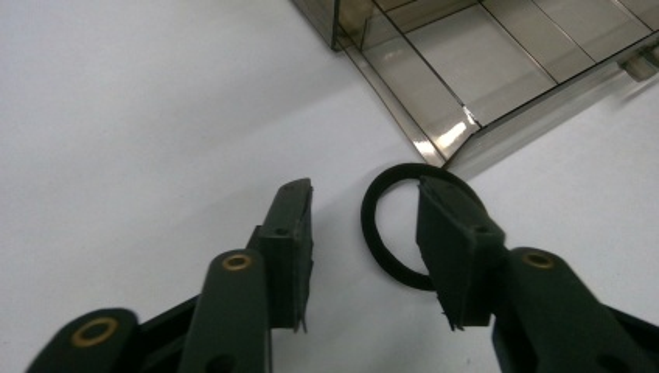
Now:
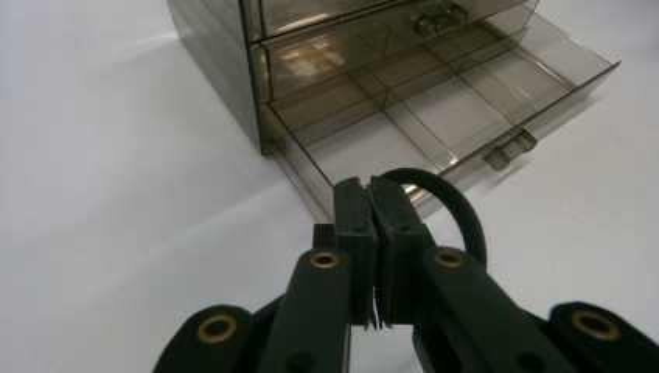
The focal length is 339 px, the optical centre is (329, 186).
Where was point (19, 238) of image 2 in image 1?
[43, 137]
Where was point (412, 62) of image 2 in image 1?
out of view
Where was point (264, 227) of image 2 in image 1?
[339, 138]
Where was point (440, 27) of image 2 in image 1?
out of view
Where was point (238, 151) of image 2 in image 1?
[300, 45]
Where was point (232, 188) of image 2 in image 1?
[295, 90]
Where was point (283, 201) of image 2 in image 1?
[360, 107]
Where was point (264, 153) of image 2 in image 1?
[335, 47]
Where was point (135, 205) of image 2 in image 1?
[178, 105]
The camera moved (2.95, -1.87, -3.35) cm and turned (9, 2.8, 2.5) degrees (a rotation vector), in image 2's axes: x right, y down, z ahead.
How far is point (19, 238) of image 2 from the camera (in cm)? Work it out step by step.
In image 1: (43, 137)
Lens distortion: small
Without the rotation = (43, 137) rotated by (-9, -2.8, -2.5) degrees = (15, 203)
Disparity in y = 203 − 238 = -35 px
Pixels from centre = 203 − 186 = 17 px
Depth = (focal length × move down − pixels from centre × move ahead) ÷ disparity = (339 × (-1.87) − 17 × (-3.35)) ÷ (-35) = (-633.93 − (-56.95)) ÷ (-35) = -576.98 ÷ (-35) = 16.5 cm
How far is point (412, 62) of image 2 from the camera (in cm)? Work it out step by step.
In image 1: out of view, so can't triangulate
Depth by eye ≈ 24.6 cm
